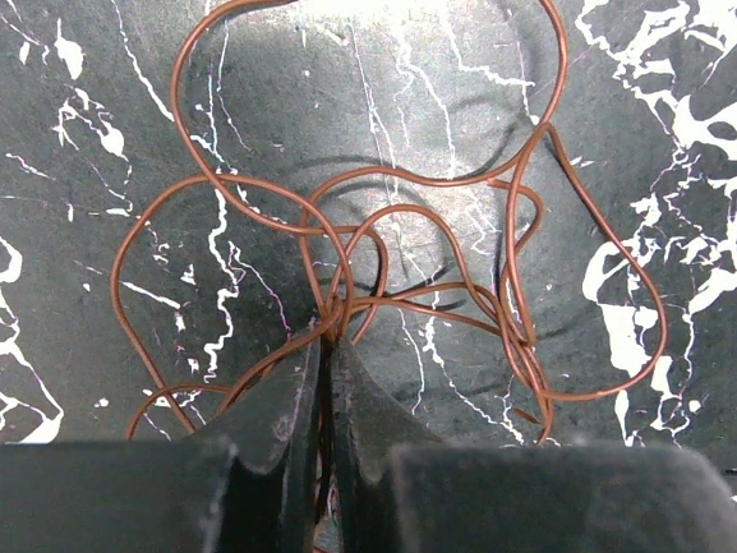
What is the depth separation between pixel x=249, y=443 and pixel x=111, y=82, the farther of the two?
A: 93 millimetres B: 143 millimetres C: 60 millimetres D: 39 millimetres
C
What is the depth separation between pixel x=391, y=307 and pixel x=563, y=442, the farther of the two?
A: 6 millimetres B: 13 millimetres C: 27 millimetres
C
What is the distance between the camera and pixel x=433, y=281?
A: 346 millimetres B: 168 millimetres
B
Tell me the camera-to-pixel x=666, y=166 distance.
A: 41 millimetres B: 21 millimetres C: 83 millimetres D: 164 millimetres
D
